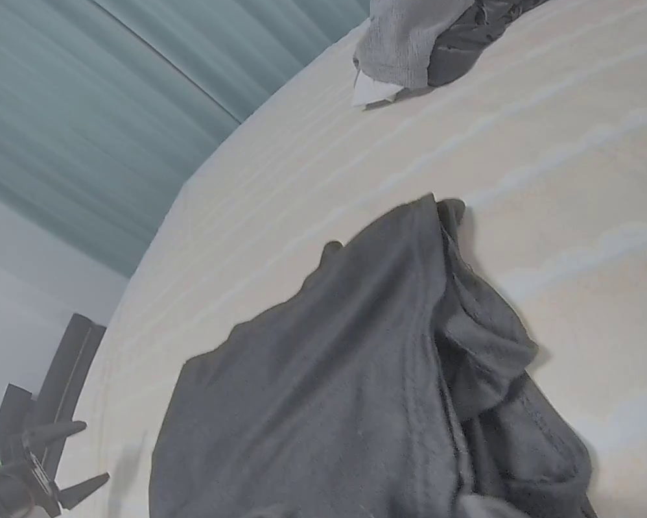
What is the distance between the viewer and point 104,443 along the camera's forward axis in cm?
47.2

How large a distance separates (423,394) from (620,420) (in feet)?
0.251

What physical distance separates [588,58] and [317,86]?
65.8 centimetres

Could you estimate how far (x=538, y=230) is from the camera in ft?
0.504

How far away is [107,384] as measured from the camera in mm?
644

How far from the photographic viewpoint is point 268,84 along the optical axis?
5.071ft

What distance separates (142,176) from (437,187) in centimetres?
208.6

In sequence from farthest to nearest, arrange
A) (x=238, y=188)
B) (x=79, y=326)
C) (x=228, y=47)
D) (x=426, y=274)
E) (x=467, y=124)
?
(x=79, y=326) > (x=228, y=47) > (x=238, y=188) > (x=467, y=124) > (x=426, y=274)

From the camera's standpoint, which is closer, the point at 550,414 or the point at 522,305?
the point at 550,414

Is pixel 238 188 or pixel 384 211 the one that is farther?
pixel 238 188

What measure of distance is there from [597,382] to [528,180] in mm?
126

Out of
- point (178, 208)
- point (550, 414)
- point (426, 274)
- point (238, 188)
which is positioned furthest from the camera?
point (178, 208)

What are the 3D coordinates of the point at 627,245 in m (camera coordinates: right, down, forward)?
(0.132, -0.013, 0.115)

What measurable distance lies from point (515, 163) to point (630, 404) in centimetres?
15.9

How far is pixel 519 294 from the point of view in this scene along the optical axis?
0.141 metres

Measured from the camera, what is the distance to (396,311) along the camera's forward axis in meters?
0.163

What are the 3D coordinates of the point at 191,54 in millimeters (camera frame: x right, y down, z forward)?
(-614, -954, 1452)

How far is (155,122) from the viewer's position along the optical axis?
1.690m

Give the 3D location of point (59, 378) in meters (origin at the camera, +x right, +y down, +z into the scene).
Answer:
(-1.816, 0.692, 1.886)

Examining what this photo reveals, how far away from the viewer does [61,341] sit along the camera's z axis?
201.2cm

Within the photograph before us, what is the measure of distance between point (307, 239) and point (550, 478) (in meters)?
0.272

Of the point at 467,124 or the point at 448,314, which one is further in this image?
the point at 467,124

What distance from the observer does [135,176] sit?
6.300 feet
